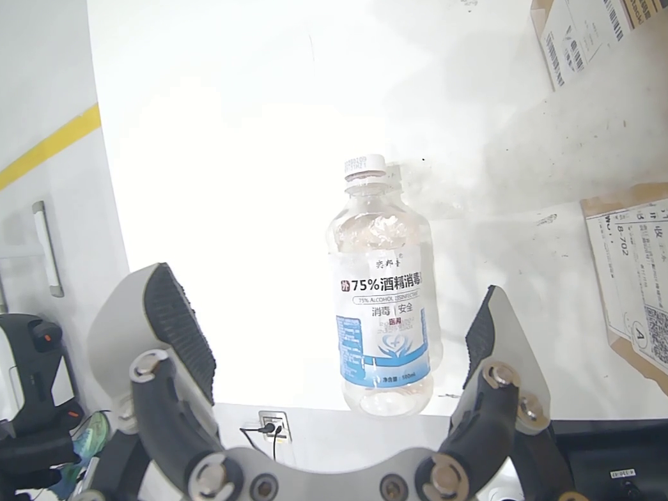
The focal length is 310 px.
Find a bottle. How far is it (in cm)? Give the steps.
Pixel: (376, 239)
Edge pixels: (372, 155), (392, 416)
Apparent size = √((392 - 372)² + (416 - 155)²) = 262 px
Physical size ≈ 17.3 cm
Depth = focal length × physical size / apparent size = 310 × 17.3 / 262 = 20.5 cm
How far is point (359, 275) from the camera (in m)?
0.195
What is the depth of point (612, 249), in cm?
17.0
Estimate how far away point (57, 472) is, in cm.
130.6
